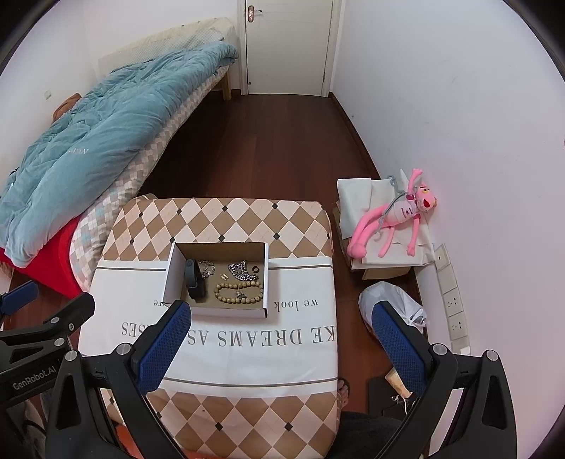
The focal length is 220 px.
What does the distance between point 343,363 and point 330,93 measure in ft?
7.948

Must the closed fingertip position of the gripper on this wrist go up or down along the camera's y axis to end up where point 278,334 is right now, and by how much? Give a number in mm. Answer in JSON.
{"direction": "down", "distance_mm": 133}

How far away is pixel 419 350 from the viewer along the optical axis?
2.57 inches

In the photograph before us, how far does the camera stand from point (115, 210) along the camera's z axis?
20.62 inches

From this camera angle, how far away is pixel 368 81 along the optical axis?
1067mm

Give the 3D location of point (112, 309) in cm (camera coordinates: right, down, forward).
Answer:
(-37.5, 15.4, 35.9)

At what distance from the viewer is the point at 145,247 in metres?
0.447

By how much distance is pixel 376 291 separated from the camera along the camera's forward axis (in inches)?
30.52

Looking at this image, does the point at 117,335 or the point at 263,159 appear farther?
the point at 263,159

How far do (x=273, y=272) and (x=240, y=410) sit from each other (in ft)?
0.908

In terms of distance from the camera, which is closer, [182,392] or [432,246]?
[182,392]

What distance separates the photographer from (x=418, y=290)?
78.4 cm

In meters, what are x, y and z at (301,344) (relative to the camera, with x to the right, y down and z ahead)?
(0.037, 0.186, 0.357)

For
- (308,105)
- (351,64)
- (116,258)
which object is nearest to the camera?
(116,258)

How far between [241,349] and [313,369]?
132mm

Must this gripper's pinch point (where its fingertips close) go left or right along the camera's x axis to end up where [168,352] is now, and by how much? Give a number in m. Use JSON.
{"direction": "left", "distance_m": 0.051}

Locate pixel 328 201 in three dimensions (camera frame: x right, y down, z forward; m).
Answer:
(0.259, -0.209, 1.155)

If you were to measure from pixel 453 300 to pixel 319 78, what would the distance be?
89.47 inches

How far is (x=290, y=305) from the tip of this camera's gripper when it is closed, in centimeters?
28.0

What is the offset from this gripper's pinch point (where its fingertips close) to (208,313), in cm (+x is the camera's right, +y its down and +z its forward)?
(-12.8, 9.2, 22.2)

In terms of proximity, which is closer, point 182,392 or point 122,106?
point 182,392

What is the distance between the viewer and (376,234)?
2.630 ft

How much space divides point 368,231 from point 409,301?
306 millimetres

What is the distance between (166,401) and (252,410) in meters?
0.161

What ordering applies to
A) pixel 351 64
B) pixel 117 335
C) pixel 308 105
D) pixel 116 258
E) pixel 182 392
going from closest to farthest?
pixel 182 392 < pixel 117 335 < pixel 116 258 < pixel 351 64 < pixel 308 105

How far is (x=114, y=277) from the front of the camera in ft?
1.311

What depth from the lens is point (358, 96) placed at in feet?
4.246
